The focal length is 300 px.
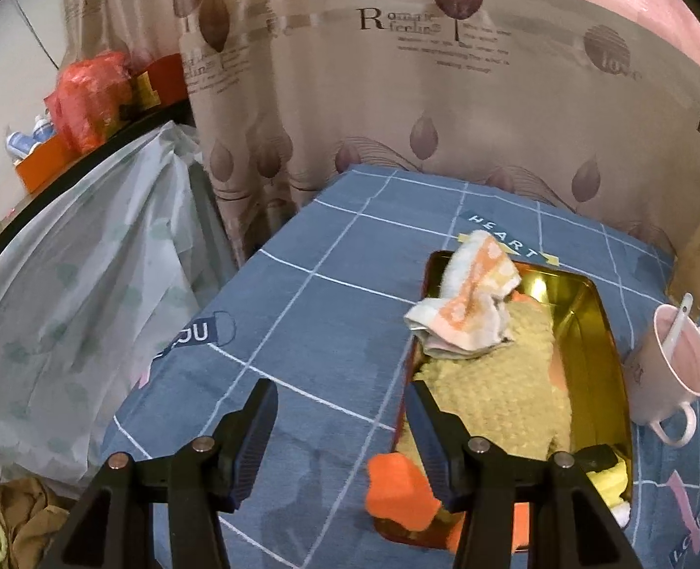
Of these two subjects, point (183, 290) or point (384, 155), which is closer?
point (384, 155)

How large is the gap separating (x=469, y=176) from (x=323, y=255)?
0.297 meters

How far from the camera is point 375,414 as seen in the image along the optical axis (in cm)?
21.3

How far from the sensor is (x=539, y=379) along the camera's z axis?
14.9cm

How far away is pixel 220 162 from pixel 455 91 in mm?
428

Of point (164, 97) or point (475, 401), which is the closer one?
point (475, 401)

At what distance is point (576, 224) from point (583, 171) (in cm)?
9.0

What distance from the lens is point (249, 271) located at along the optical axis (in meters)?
0.325

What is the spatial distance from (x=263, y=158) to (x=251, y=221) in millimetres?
150

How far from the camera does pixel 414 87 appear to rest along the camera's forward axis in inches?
15.36

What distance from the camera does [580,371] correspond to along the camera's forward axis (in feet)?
0.685

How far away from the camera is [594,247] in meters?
0.324

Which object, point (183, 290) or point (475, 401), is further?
point (183, 290)

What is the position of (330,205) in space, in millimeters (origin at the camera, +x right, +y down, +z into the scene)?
(-27, -112, 417)

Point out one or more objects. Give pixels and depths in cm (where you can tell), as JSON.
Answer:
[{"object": "orange-white washcloth", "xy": [469, 294], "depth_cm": 20.3}, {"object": "yellow knitted duck toy", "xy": [499, 388], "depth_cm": 14.5}, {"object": "pink mug", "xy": [676, 363]}, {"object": "blue tablecloth", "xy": [326, 269], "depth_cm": 33.0}, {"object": "gold-lined tin tray", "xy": [592, 339], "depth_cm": 20.7}]

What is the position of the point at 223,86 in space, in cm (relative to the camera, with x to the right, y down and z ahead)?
(-21.9, -35.5, 41.9)

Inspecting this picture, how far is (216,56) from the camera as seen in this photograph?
372 mm

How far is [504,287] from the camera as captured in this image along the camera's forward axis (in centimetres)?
22.1
